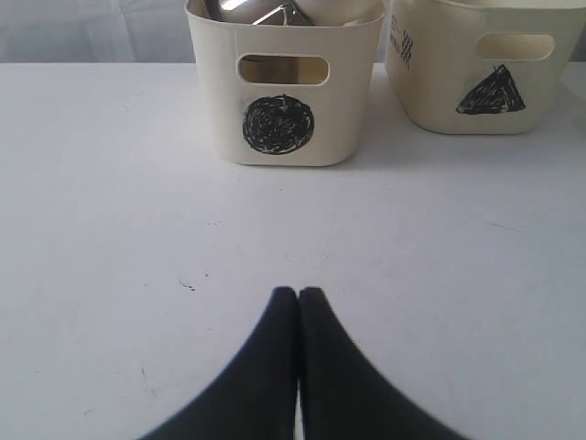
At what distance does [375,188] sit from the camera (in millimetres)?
434

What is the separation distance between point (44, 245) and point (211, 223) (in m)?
0.130

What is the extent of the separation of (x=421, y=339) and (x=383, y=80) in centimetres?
45.2

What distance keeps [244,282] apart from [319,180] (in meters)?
0.151

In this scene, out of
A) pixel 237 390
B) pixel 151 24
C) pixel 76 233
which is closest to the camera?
pixel 237 390

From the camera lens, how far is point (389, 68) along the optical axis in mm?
634

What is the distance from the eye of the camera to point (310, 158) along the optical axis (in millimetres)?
446

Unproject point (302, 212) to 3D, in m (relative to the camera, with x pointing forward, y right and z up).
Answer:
(0.400, 0.010, -0.011)

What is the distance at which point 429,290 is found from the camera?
0.330 metres

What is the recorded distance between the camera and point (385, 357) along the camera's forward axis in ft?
0.928

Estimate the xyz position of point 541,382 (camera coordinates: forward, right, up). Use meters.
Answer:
(0.272, 0.149, -0.109)

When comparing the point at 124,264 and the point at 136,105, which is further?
the point at 136,105

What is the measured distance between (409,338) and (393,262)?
70 millimetres

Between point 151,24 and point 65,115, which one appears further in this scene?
point 151,24

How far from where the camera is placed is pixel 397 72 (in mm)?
581

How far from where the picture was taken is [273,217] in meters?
0.393

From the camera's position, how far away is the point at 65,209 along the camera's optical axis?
0.396 m

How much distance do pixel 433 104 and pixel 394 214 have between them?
162 mm

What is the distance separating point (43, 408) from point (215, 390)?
234 mm

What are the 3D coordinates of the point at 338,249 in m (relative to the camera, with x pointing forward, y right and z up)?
(0.362, 0.038, -0.040)

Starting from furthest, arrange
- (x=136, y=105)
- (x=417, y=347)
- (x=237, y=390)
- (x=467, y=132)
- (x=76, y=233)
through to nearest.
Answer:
(x=136, y=105) → (x=467, y=132) → (x=76, y=233) → (x=417, y=347) → (x=237, y=390)

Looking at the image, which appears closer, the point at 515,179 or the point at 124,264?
the point at 124,264

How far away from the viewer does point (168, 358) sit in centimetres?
27.8
